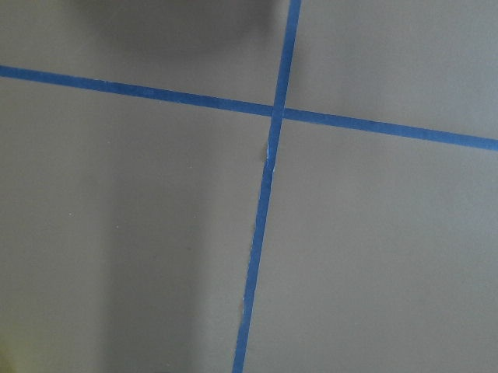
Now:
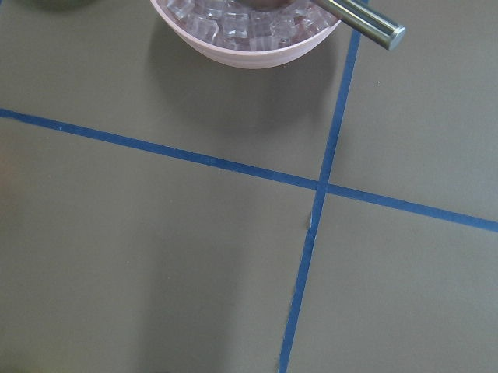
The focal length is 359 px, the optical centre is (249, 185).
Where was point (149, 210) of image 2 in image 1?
[86, 155]
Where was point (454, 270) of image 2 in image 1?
[425, 192]
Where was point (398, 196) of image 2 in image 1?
[364, 116]
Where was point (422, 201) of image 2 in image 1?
[390, 119]
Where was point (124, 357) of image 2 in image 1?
[82, 312]
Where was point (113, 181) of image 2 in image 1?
[40, 125]
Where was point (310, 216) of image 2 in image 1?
[267, 146]
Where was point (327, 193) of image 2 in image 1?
[283, 119]
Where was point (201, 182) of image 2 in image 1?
[141, 118]
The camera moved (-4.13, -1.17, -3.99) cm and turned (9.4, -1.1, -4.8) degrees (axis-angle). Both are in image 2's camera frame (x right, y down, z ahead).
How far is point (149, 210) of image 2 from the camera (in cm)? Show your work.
Same point in image 1: (86, 155)
Lens distortion: small
Corrected for the turn = (86, 155) rotated by (-9.4, 1.1, 4.8) degrees = (95, 201)
Parallax in x = 95 - 149 = -54 px
Pixels from centre = 95 - 249 = -154 px
Depth = (focal length * move right - pixels from centre * move ahead) / parallax = (359 * (-4.13) - (-154) * (-3.99)) / (-54) = (-1482.67 - 614.46) / (-54) = -2097.13 / (-54) = 38.8 cm
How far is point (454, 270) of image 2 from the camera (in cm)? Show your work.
Same point in image 1: (425, 192)
Lens distortion: small
Corrected for the turn = (425, 192) rotated by (-9.4, 1.1, 4.8) degrees = (434, 268)
Parallax in x = 434 - 454 = -20 px
Pixels from centre = 434 - 249 = 185 px
Depth = (focal length * move right - pixels from centre * move ahead) / parallax = (359 * (-4.13) - 185 * (-3.99)) / (-20) = (-1482.67 - (-738.15)) / (-20) = -744.52 / (-20) = 37.2 cm
